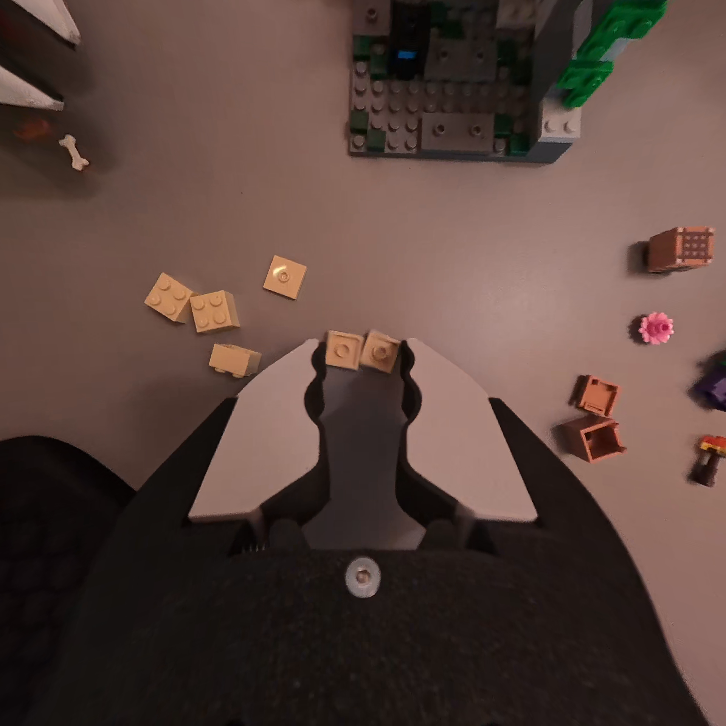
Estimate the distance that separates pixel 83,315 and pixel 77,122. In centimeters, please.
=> About 9.0 cm apart.
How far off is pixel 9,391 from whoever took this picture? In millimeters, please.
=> About 147 mm from the camera.
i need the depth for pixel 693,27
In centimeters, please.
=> That's 14.1 cm.
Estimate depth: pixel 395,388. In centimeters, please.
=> The camera is 14.8 cm from pixel 395,388.
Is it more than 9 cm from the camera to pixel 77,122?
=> Yes.
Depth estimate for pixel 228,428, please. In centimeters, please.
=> Somewhere near 8.2 cm.
